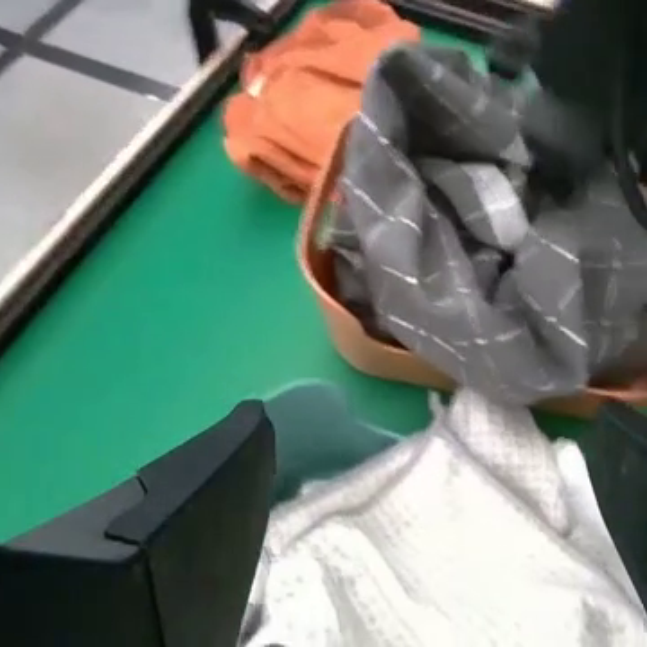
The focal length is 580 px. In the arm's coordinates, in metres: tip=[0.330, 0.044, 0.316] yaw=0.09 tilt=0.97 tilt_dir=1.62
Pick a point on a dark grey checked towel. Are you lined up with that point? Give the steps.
Dark grey checked towel: pixel (514, 270)
Where the gripper would land if lowered vertically: (374, 613)
Gap right in the image ≈ 0.073 m
Gap up in the image ≈ 0.160 m
Image right, in the arm's axes = (cos(yaw), sin(yaw)) = (cos(0.09), sin(0.09)) = (0.996, 0.090)
Image up, in the arm's axes = (-sin(yaw), cos(yaw)) = (-0.090, 0.996)
Move = gap right * image right + gap up * image up = 0.073 * (0.996, 0.090) + 0.160 * (-0.090, 0.996) = (0.058, 0.166) m
Target = tip + move = (0.330, 0.044) + (0.058, 0.166) = (0.388, 0.210) m
Distance to move = sqrt(0.058^2 + 0.166^2) = 0.176 m
Lined up (within 0.02 m)? 0.176 >= 0.02, so no
